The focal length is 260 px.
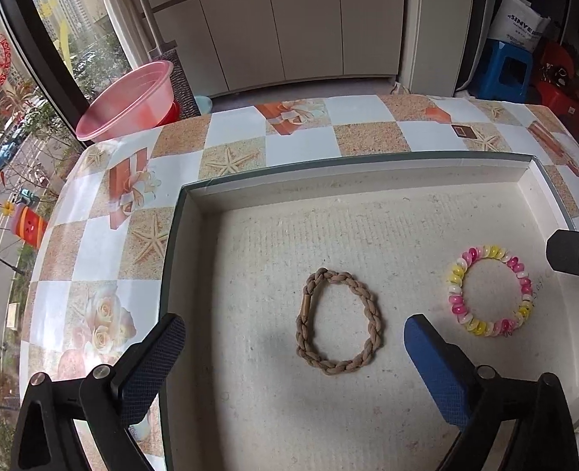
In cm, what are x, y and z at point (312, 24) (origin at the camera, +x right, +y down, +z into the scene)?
(9.4, -91.4, 87.2)

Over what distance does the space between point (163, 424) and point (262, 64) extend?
1320mm

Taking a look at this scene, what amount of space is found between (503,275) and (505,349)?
5.1cm

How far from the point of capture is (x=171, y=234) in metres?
0.15

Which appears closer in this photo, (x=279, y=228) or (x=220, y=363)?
(x=220, y=363)

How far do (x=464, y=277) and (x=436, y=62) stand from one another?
48.33 inches

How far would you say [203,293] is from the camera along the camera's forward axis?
0.17m

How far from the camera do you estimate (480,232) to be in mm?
155

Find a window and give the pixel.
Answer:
(1, 127)

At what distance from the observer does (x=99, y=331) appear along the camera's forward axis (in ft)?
0.51

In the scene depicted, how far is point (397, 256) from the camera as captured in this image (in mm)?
158

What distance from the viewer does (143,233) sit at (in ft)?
0.64

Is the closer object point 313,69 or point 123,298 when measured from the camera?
point 123,298

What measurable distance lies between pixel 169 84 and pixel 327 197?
0.76 meters

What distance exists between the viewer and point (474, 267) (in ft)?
0.47

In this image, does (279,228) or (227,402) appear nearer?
(227,402)

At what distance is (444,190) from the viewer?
177mm

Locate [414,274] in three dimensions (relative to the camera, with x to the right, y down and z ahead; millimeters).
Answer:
(77, 24, 150)
